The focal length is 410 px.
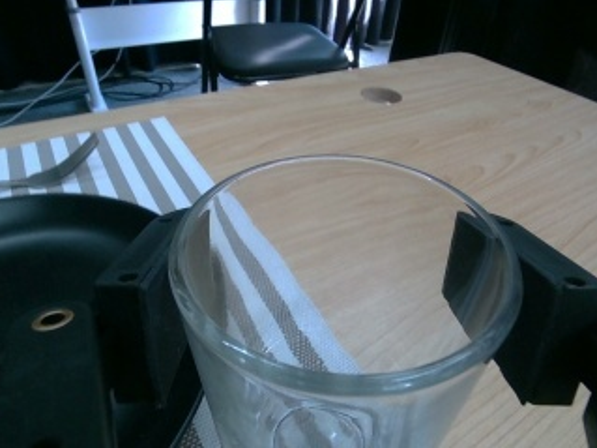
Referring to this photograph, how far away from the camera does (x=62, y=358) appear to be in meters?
0.057

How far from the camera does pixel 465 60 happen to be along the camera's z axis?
1.943 feet

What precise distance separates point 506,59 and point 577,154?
1.128 m

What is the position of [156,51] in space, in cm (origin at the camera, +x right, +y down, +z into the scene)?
(-63.5, -77.0, 178.5)

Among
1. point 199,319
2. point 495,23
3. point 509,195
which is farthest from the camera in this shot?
point 495,23

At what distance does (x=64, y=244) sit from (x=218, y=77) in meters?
0.870

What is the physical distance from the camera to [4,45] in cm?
146.4

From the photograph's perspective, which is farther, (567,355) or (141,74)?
(141,74)

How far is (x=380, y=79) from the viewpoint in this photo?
0.510 m

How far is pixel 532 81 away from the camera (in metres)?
0.547

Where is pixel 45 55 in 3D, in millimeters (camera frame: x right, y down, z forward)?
(-986, -658, 1545)

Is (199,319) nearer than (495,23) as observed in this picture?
Yes

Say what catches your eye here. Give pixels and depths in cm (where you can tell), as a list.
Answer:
- clear drinking glass (345, 308)
- fork (36, 175): 31.0 cm

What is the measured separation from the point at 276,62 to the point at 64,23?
3.455 feet

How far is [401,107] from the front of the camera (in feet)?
1.484

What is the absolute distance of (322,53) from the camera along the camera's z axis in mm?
1053

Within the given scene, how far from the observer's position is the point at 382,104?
0.454m

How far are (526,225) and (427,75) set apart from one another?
0.300 m
